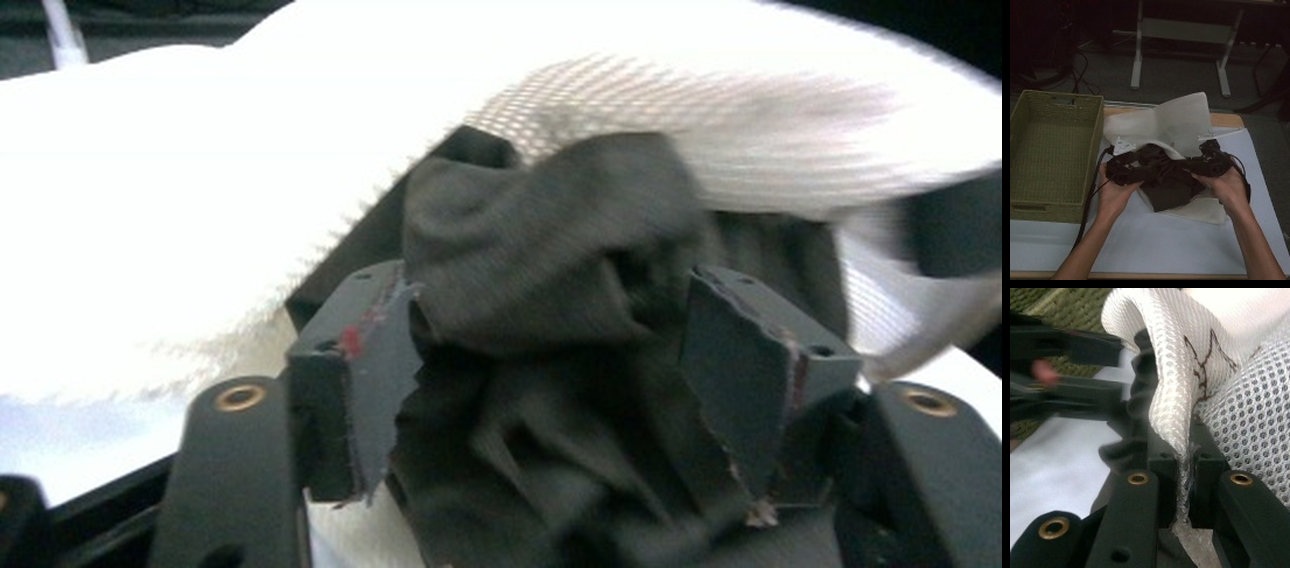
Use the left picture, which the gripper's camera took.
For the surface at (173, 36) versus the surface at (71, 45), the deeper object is the surface at (173, 36).
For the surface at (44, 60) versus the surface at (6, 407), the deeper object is the surface at (44, 60).
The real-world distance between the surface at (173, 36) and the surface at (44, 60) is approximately 1 foot.
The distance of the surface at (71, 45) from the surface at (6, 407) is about 5 feet.
